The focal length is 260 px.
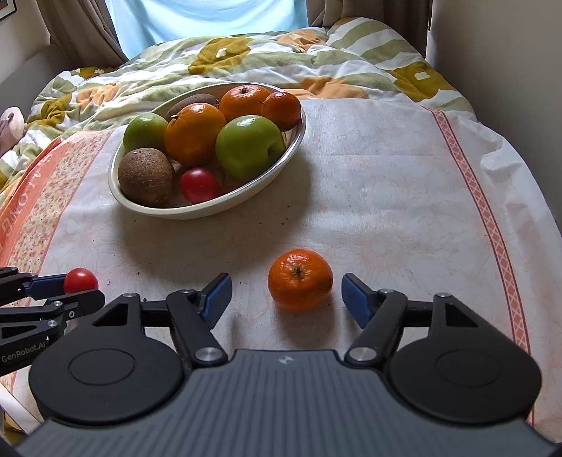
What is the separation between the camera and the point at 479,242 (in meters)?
0.17

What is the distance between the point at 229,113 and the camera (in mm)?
228

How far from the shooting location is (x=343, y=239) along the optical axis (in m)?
0.19

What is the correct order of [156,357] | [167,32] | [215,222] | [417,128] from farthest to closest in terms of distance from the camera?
[167,32]
[417,128]
[215,222]
[156,357]

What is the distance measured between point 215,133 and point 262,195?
0.217 ft

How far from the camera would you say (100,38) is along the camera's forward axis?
3.096ft

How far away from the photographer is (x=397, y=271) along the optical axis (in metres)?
0.17

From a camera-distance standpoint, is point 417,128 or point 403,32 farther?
point 403,32

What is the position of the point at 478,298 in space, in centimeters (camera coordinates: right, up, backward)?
(14.1, -6.0, -14.5)

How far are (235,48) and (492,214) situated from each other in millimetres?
898

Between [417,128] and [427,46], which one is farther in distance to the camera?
[427,46]

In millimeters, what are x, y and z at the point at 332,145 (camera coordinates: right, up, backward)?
(47, 68, -247)

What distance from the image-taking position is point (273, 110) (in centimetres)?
20.4

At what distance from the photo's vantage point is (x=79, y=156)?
299 millimetres

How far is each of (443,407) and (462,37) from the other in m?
1.19

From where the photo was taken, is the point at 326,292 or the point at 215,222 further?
the point at 215,222

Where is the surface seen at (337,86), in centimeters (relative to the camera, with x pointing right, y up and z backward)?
(13.8, 33.7, -61.7)

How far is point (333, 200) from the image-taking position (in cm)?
20.7

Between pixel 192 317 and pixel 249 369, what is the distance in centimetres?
3.3

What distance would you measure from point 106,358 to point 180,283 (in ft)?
0.44

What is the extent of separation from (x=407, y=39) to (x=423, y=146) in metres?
1.19

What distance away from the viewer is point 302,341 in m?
0.15

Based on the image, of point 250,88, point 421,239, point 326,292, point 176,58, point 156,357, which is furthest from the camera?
point 176,58
